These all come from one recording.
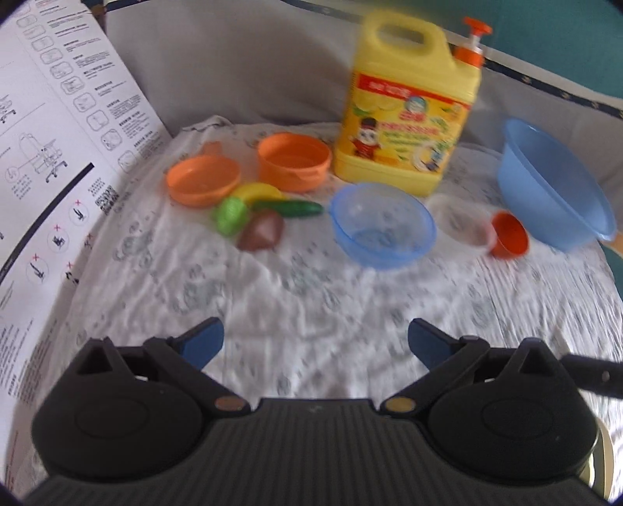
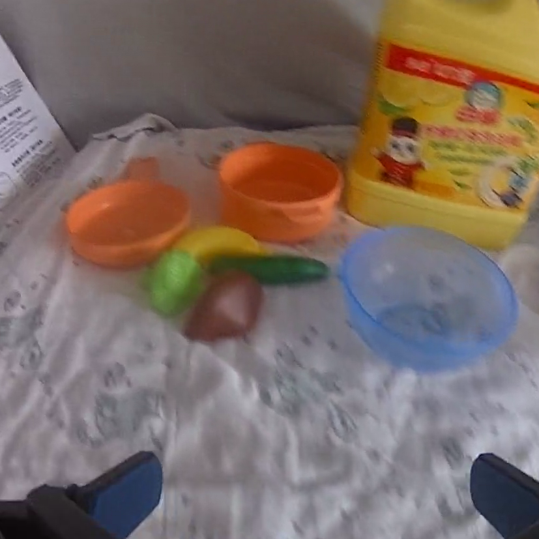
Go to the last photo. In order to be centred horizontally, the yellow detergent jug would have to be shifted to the left.
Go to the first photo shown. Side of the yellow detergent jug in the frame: right.
